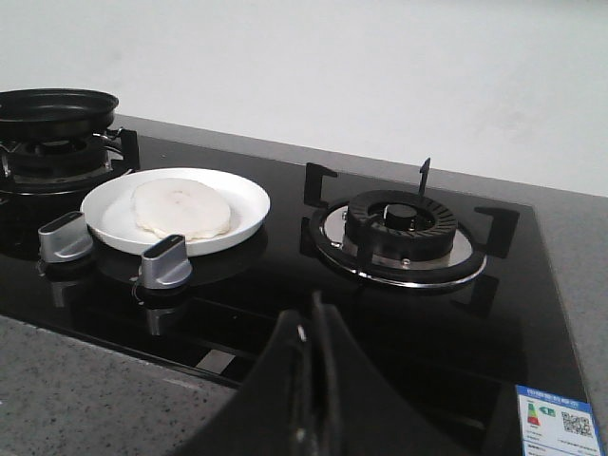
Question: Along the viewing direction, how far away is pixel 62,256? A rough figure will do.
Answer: 0.39 meters

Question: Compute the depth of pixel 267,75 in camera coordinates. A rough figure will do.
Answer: 0.74 meters

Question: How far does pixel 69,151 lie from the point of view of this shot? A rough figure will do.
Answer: 0.56 meters

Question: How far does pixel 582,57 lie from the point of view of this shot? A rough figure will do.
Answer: 0.60 meters

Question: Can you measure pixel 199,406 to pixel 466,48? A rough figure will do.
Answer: 0.57 meters

